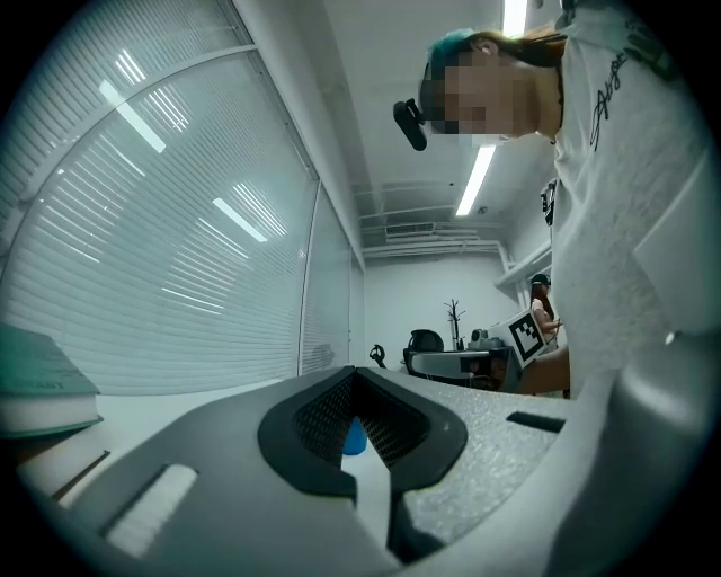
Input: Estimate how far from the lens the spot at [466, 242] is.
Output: 2.88 m
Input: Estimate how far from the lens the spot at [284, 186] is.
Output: 0.86 m
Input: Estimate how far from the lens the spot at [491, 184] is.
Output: 2.15 m
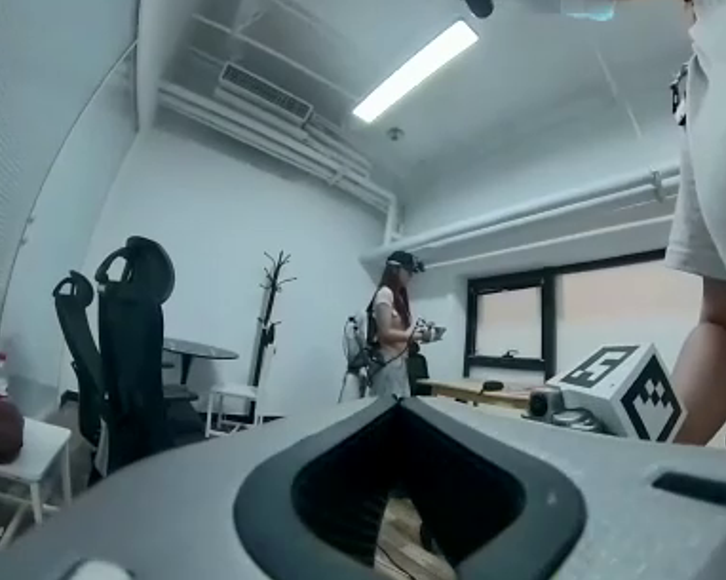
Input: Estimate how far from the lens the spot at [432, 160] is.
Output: 3.32 m
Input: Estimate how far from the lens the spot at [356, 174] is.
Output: 3.09 m
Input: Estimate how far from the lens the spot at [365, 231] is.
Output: 3.69 m
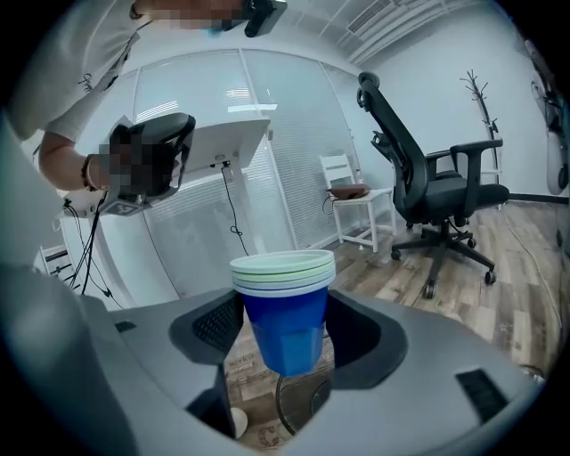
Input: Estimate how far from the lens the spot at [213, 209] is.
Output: 0.92 m
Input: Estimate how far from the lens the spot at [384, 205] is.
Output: 1.69 m
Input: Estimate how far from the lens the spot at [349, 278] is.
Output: 0.74 m
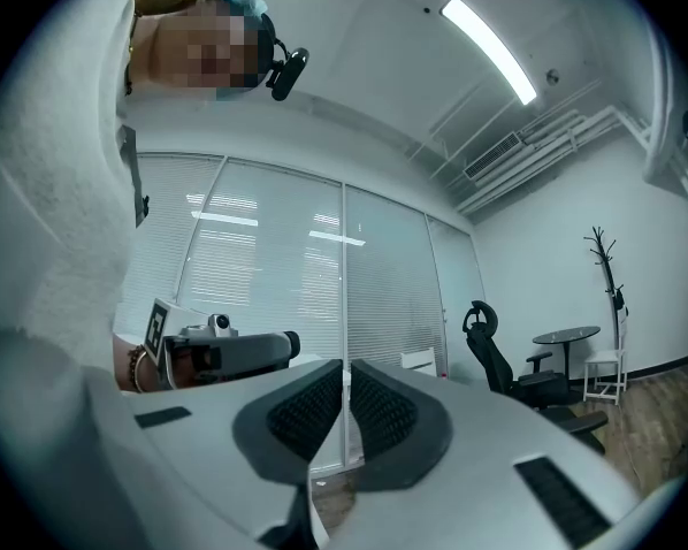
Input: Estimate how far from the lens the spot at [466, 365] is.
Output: 1.53 m
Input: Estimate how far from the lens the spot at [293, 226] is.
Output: 1.24 m
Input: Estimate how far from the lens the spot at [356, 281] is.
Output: 1.29 m
